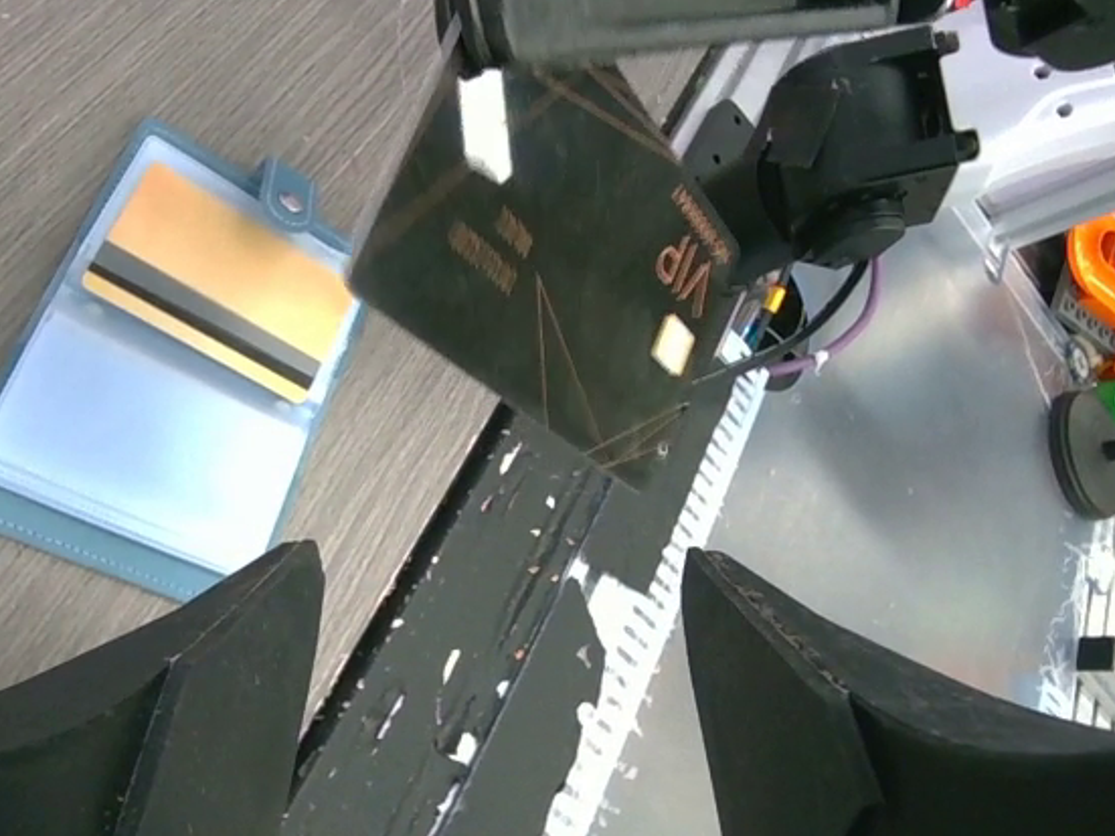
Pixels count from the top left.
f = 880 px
Query: To set a cup at the far left of the pair in the image, next to which object should it go, the tan card @ (x=231, y=270) or the black card @ (x=549, y=270)?
Result: The tan card.
Query: Looking at the front of a transparency of this image, is the black card @ (x=549, y=270) on the right or left of the tan card @ (x=231, y=270)?
Result: Right.
Query: If you ran a tape measure from the lens to each object, which of the black card @ (x=549, y=270) or the tan card @ (x=231, y=270) would give the smaller reading?
Result: The black card.
